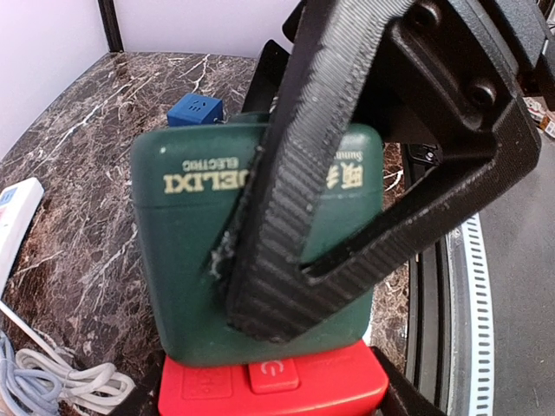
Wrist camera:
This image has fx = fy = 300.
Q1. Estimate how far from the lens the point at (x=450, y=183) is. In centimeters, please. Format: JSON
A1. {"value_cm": 5.5}

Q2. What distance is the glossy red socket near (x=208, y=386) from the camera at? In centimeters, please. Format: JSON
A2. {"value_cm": 6.7}

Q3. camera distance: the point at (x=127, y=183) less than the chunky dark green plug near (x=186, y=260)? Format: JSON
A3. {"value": false}

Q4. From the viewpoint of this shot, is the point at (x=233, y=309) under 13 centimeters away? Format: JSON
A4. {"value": true}

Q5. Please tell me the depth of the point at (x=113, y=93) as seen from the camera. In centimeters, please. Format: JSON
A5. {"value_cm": 51.2}

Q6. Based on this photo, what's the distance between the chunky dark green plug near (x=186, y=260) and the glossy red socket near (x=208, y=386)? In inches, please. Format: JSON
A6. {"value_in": 1.5}

